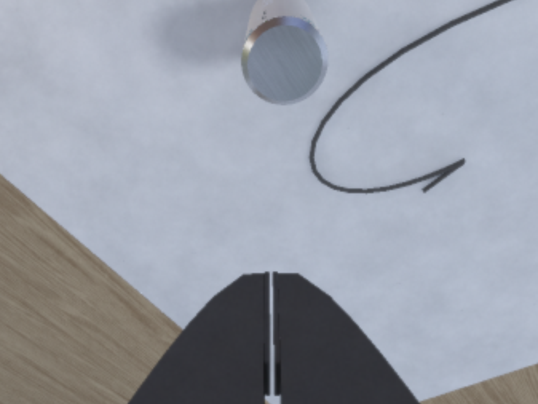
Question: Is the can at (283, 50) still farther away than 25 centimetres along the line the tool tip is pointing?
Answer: no

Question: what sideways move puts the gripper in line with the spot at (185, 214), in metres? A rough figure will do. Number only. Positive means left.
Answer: 0.09

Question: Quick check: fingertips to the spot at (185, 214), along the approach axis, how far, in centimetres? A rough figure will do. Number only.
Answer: 32

